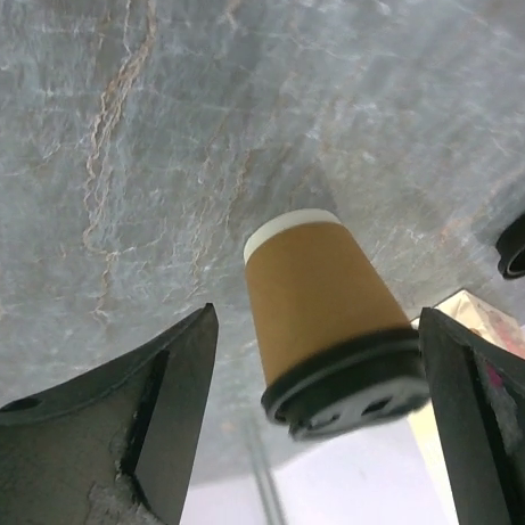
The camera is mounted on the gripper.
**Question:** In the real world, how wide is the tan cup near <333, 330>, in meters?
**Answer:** Around 0.07 meters.

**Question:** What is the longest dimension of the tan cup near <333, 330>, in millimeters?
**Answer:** Around 116 millimeters.

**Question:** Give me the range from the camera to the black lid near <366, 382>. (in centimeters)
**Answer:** Around 18 centimeters.

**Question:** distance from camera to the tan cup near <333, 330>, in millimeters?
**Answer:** Around 191 millimeters.

